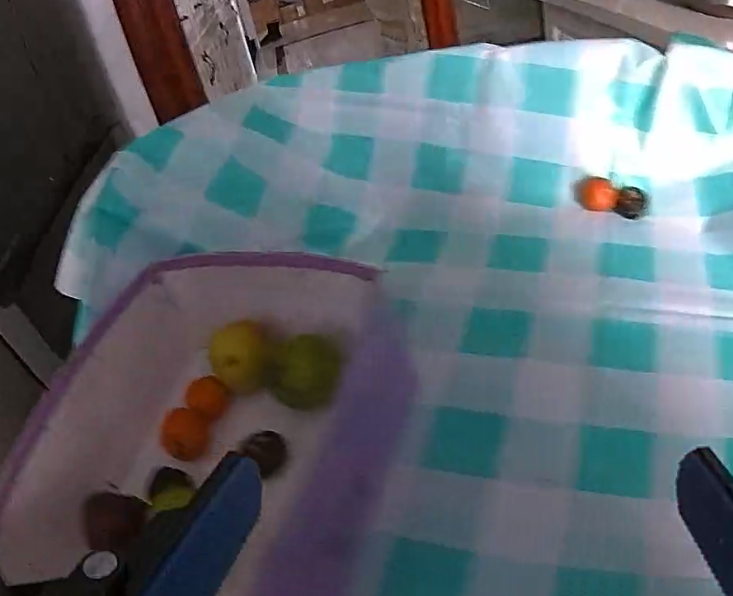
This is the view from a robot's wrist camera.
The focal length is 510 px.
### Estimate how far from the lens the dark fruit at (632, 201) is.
502 millimeters or so.

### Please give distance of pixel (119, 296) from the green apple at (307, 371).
195 millimeters or so.

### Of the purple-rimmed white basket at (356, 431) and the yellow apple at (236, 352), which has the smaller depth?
Looks like the purple-rimmed white basket.

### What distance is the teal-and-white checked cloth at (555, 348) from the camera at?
It's roughly 411 millimeters from the lens.

